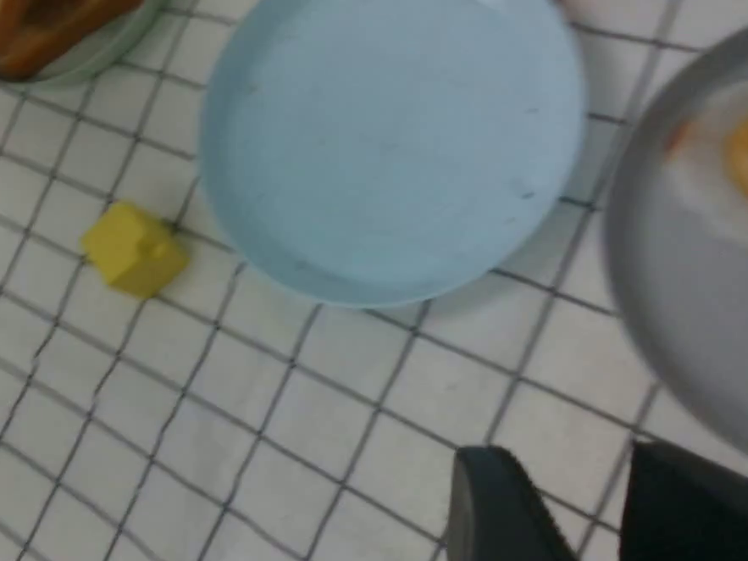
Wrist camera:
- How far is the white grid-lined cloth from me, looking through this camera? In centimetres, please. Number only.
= 39.4
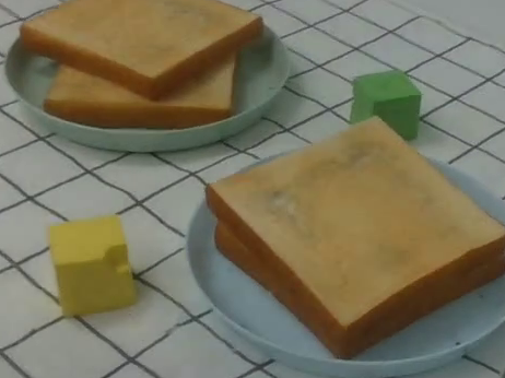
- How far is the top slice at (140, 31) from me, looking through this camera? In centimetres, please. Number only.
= 66.8
